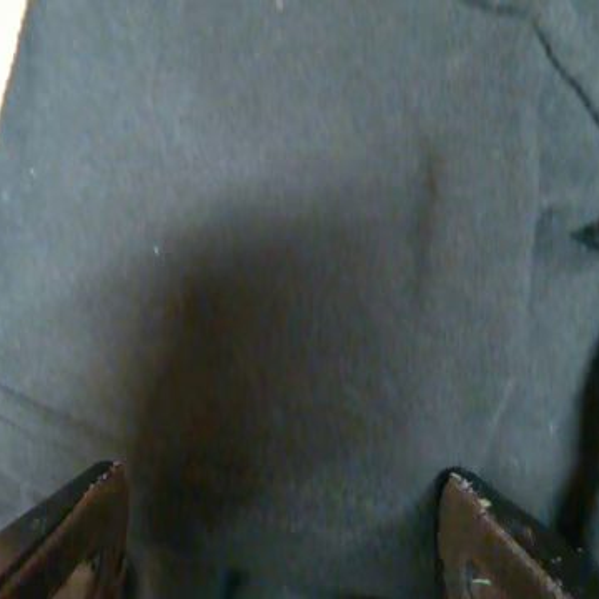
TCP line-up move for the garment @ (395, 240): Right by 2 centimeters, then up by 4 centimeters.
